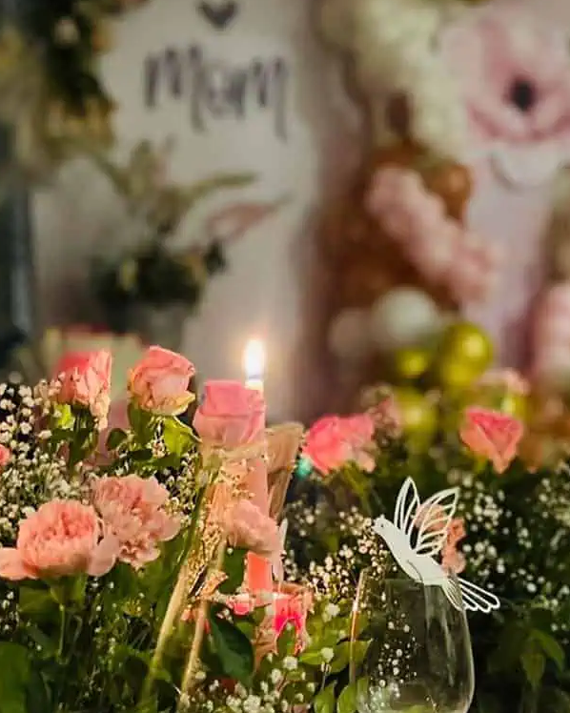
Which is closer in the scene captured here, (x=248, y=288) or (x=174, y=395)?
(x=174, y=395)

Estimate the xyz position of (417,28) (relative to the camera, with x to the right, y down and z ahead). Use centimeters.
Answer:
(28, -70, 275)

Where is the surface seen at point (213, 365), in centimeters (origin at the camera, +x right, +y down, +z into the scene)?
(-16, 2, 288)

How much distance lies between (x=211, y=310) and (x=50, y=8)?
74cm

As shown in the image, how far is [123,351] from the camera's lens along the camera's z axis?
237cm

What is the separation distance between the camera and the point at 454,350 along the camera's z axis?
2587mm

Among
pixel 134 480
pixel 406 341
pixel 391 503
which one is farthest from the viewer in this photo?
pixel 406 341

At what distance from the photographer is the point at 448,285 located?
107 inches

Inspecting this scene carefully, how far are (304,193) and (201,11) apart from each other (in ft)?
1.54

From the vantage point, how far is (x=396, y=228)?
107 inches

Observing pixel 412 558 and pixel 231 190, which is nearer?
pixel 412 558

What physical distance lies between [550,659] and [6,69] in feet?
6.39

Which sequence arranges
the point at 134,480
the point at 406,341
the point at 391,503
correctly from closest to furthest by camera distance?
the point at 134,480
the point at 391,503
the point at 406,341

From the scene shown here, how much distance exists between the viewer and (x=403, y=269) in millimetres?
2764

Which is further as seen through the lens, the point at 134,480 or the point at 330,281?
the point at 330,281

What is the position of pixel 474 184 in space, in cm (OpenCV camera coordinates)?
(43, -39, 290)

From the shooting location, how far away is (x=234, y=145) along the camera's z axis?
292 cm

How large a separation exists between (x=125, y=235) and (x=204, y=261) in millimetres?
183

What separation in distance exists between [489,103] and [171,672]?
93.1 inches

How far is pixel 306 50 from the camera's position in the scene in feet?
9.73

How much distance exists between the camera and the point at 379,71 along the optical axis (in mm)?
2801

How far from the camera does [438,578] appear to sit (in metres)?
0.79

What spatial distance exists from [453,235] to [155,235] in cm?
64
